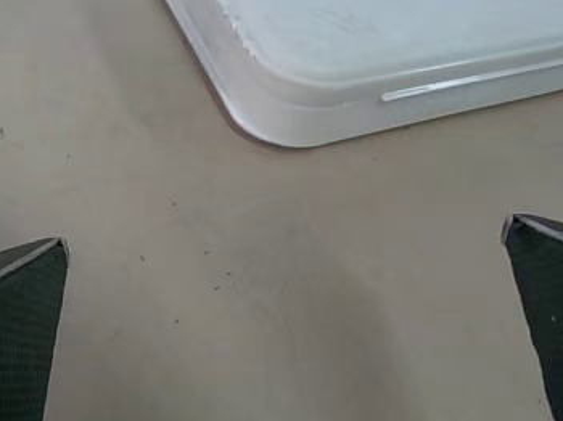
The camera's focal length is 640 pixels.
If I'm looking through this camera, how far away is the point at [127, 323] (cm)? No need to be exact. Around 13 cm.
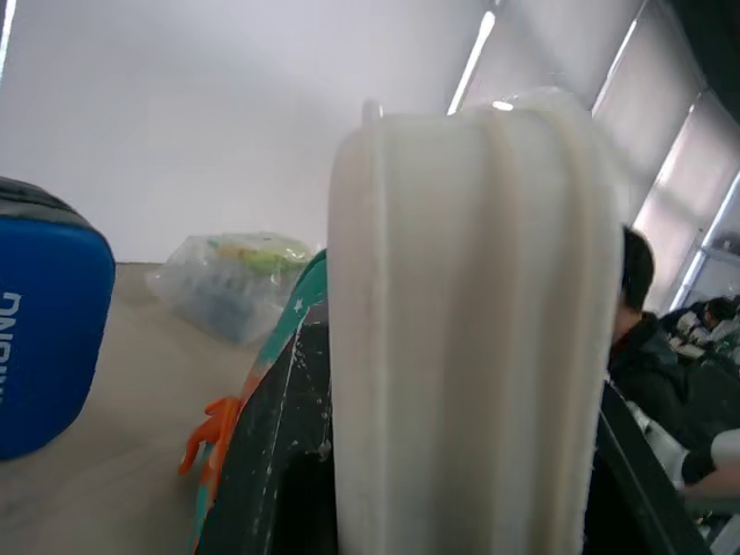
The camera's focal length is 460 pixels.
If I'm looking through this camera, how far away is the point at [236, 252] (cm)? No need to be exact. Around 65 cm.
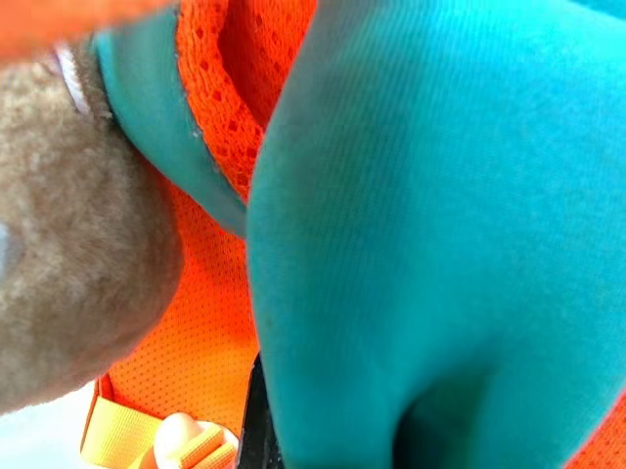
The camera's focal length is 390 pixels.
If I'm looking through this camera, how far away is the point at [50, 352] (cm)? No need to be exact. Around 7 cm.
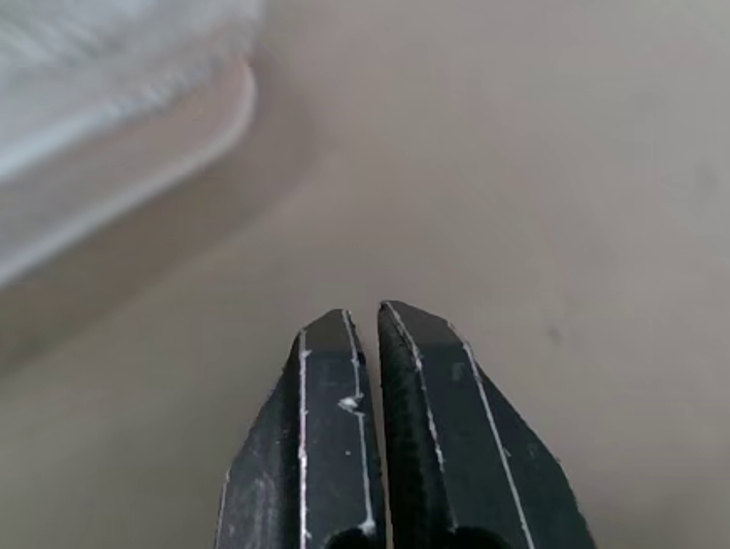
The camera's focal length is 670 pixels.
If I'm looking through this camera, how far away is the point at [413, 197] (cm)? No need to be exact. Around 12 cm.
